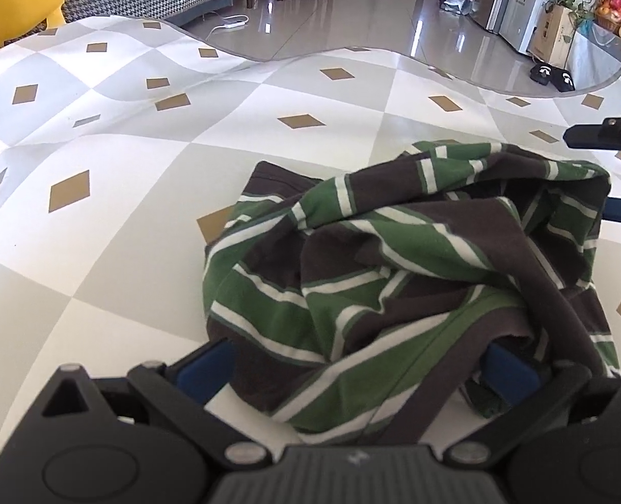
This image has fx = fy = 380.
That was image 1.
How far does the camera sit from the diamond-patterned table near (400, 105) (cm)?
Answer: 49.5 cm
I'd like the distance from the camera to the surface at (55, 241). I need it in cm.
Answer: 25.8 cm
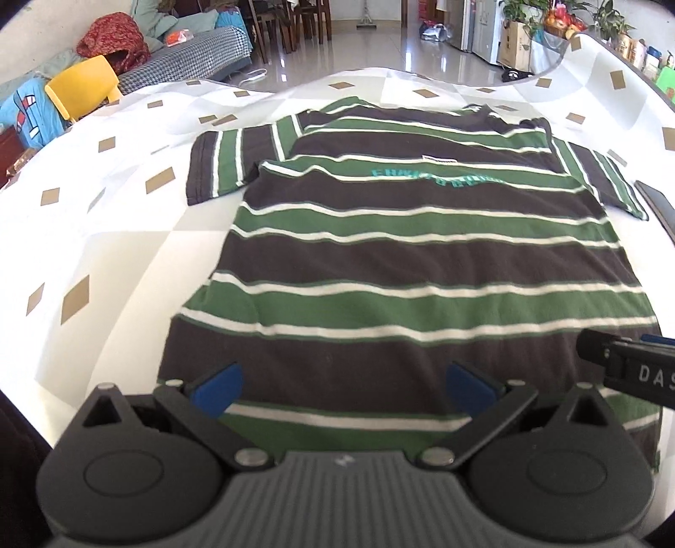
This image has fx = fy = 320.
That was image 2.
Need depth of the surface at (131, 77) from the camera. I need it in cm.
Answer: 76.5 cm
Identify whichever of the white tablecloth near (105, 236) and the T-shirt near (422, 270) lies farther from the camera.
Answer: The white tablecloth
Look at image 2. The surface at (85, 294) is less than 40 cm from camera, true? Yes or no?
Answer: Yes
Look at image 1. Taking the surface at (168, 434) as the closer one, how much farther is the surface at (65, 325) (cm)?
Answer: 14.5 cm
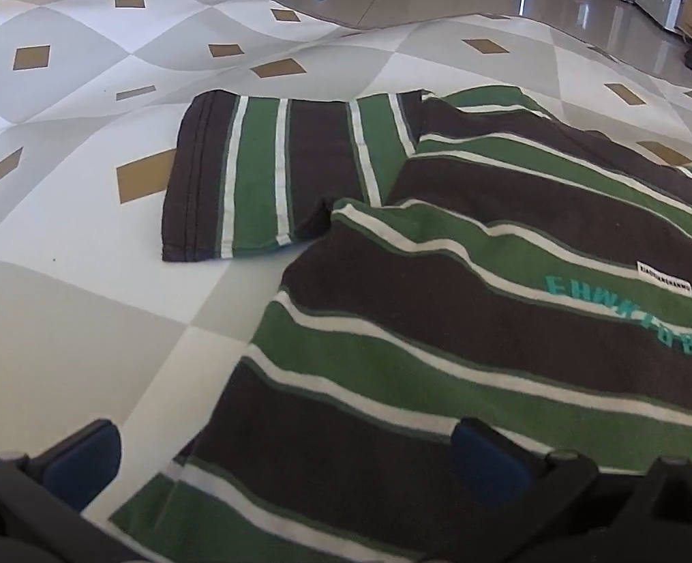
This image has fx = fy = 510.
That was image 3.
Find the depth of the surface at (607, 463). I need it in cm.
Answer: 16.8 cm
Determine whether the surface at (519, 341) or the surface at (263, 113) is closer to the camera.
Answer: The surface at (519, 341)
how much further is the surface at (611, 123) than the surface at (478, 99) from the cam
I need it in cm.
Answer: 8.2 cm
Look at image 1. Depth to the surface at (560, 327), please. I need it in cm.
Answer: 11.0 cm
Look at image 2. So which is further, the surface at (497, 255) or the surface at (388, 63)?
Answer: The surface at (388, 63)
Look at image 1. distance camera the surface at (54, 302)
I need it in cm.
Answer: 22.0 cm
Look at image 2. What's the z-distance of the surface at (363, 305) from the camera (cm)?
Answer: 19.9 cm
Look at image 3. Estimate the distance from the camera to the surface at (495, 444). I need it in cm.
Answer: 11.3 cm
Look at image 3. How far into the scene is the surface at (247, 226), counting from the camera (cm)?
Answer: 25.8 cm
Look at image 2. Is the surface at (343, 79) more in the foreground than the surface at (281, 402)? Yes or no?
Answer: No
